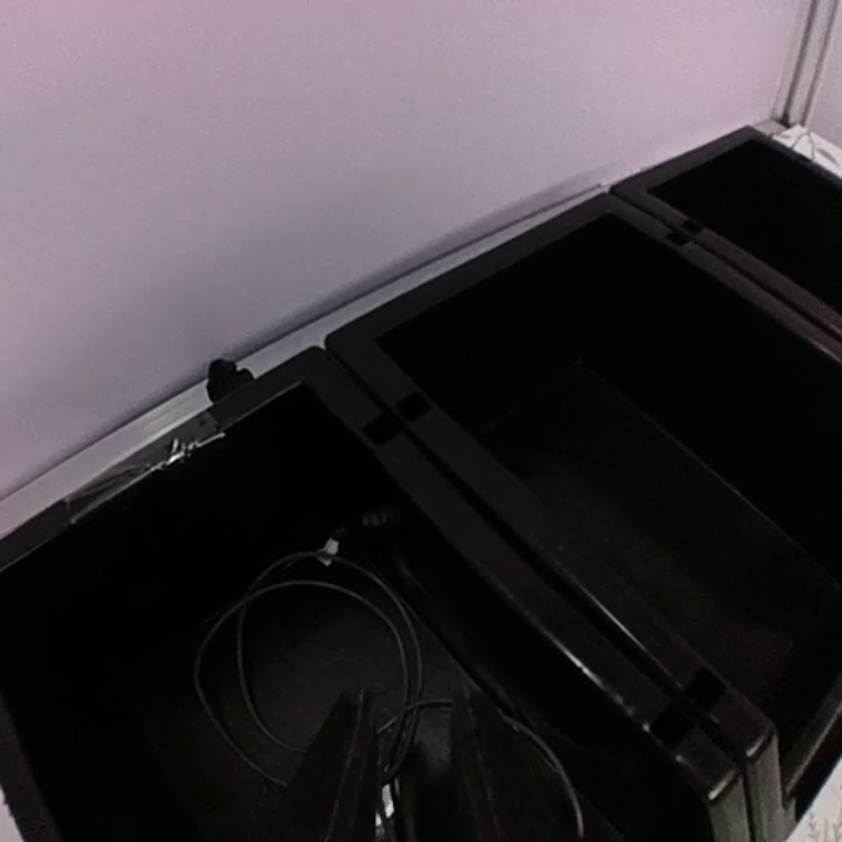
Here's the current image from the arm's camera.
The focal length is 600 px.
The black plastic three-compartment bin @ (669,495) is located fifteen centimetres from the end effector's fingertips.
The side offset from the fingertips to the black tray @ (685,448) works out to eleven centimetres to the right.
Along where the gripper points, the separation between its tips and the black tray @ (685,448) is thirteen centimetres.
